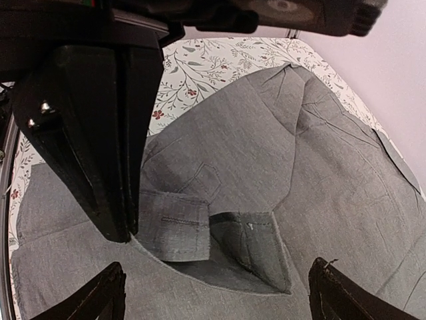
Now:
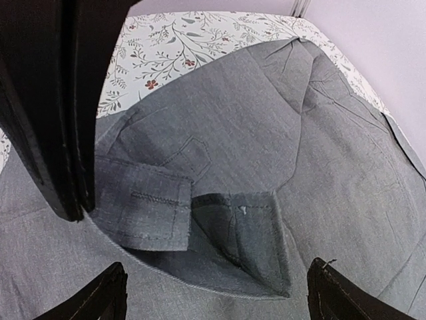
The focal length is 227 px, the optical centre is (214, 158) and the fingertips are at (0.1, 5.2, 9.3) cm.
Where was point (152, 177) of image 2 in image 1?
[176, 203]
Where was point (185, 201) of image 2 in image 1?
[204, 221]
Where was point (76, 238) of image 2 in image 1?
[97, 254]
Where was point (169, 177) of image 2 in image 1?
[189, 202]
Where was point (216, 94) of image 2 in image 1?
[222, 122]
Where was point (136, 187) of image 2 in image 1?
[164, 212]
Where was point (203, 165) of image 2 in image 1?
[215, 187]
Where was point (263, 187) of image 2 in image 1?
[265, 204]
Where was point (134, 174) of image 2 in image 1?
[162, 202]
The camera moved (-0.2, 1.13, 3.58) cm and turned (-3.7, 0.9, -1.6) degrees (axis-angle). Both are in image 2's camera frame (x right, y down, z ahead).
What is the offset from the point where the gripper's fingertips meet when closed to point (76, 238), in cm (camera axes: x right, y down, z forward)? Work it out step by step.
Same point in image 1: (97, 254)
Lens distortion: too large to triangulate
Depth by eye ≈ 18.6 cm
Right of the camera ≈ -13.6 cm
Down from the camera ≈ 7.8 cm
From the fingertips = (right, down, depth) − fingertips = (-13.6, 7.8, 18.6) − (0.1, 5.2, 9.3) = (-13.7, 2.6, 9.3) cm
Between the fingers? no
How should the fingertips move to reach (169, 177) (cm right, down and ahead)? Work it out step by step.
Same point in image 1: (189, 202)
Lens distortion: too large to triangulate
Depth by eye ≈ 11.0 cm
Right of the camera = (x − centre x) × depth ÷ focal length = (169 − 214) × 11.0 ÷ 227 = -2.2 cm
Down from the camera = (y − centre y) × depth ÷ focal length = (177 − 158) × 11.0 ÷ 227 = 0.9 cm
From the fingertips = (right, down, depth) − fingertips = (-2.2, 0.9, 11.0) − (0.1, 5.2, 9.3) = (-2.3, -4.3, 1.7) cm
Between the fingers? no
